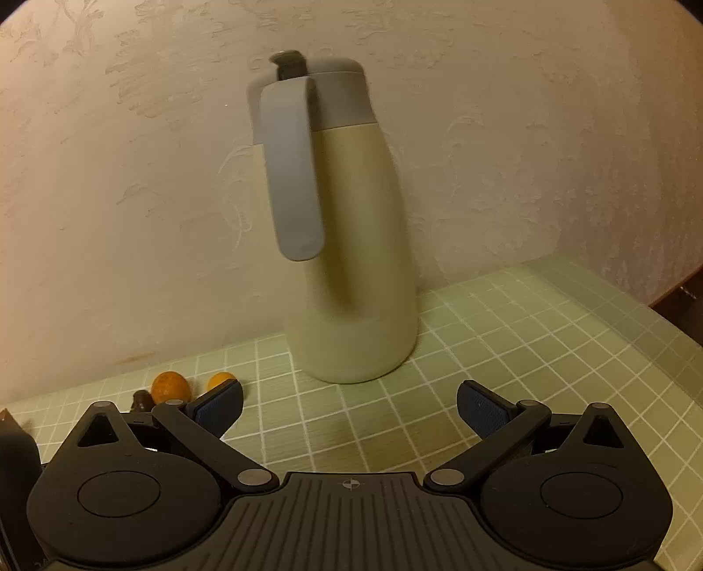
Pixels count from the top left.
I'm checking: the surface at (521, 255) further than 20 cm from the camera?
Yep
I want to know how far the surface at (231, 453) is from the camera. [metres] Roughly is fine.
0.07 m from the camera.
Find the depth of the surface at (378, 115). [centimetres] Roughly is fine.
Estimated at 33 cm.
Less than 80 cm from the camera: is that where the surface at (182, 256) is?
Yep
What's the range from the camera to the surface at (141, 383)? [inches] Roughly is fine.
About 13 in from the camera.
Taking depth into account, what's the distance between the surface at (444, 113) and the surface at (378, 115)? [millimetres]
Roughly 86 mm.
